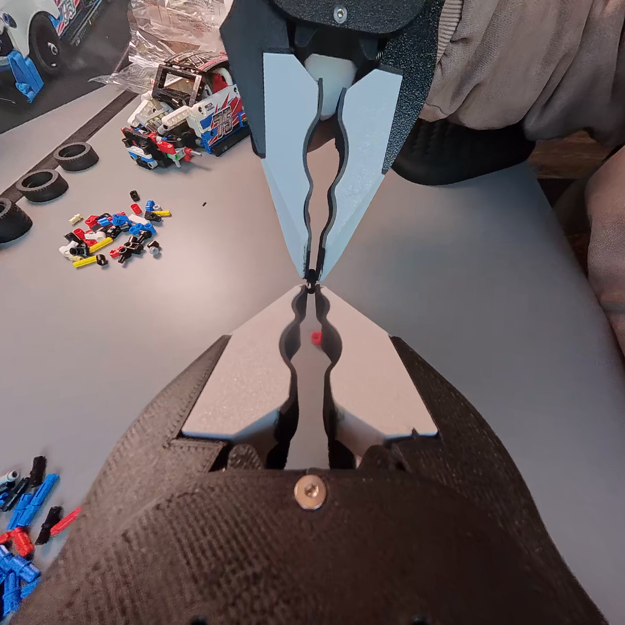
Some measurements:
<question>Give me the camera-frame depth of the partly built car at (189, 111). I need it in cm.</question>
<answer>Approximately 30.6 cm</answer>
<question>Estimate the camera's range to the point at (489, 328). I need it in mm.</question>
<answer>Approximately 205 mm</answer>
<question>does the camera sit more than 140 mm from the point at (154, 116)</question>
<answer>Yes</answer>
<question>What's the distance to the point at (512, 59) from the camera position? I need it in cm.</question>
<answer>Approximately 19.9 cm</answer>
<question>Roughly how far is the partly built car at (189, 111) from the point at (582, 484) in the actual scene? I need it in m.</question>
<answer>Approximately 0.474 m</answer>
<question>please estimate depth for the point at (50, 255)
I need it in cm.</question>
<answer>Approximately 25.2 cm</answer>
